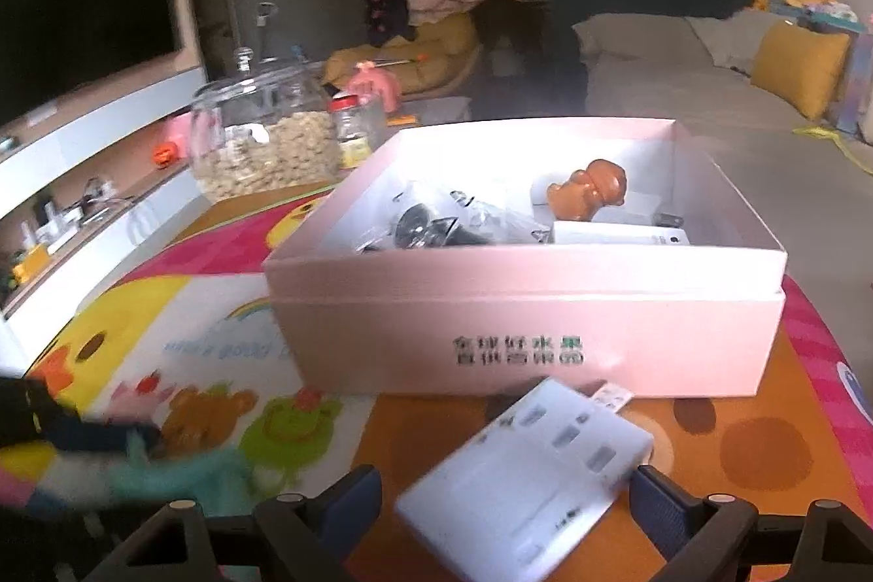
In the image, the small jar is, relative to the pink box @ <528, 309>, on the left.
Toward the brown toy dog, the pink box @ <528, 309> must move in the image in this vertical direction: up.
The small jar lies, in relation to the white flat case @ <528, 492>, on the left side of it in the image.
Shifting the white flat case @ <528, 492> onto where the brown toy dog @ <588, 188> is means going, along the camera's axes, 41 millimetres to the right, 140 millimetres up and 123 millimetres forward.
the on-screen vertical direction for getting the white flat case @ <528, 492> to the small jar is up
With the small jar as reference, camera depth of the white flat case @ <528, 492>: closer.
